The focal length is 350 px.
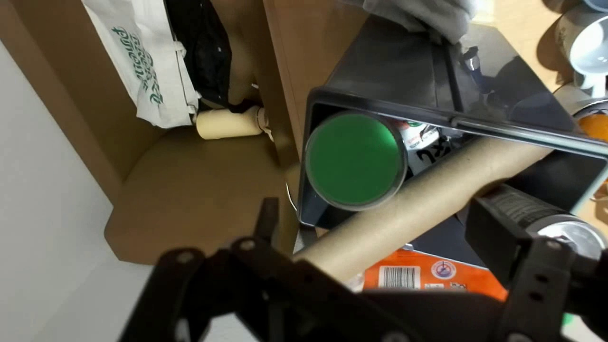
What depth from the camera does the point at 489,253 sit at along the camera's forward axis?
0.458 ft

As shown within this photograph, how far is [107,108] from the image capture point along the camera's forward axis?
101.9 centimetres

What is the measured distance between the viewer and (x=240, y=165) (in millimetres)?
1037

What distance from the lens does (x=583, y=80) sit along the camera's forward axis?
1.576 ft

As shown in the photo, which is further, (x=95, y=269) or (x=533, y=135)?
(x=95, y=269)

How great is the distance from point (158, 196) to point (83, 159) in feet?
0.824

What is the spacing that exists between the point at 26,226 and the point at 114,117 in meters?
0.367

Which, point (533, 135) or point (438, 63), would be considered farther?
point (438, 63)

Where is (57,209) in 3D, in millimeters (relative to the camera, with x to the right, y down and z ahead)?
(-671, 102, 941)

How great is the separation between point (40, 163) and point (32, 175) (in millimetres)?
37

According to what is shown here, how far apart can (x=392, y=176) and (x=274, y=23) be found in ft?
1.547

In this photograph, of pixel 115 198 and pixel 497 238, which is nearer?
pixel 497 238

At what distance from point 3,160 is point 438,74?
96.6 cm

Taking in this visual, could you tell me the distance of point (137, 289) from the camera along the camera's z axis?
98.3 centimetres

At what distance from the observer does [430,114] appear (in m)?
0.256

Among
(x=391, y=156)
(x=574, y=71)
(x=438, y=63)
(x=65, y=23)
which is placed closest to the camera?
(x=391, y=156)

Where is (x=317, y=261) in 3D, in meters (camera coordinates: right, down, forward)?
(0.008, 0.067, 0.263)

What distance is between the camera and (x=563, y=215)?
0.226 metres

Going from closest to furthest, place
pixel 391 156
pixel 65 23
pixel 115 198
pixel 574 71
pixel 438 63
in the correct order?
pixel 391 156
pixel 438 63
pixel 574 71
pixel 65 23
pixel 115 198

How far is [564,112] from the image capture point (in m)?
0.285

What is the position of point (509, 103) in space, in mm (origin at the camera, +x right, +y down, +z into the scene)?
(168, -56, 288)

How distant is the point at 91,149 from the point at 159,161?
7.61 inches

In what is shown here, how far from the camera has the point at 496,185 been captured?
0.266m
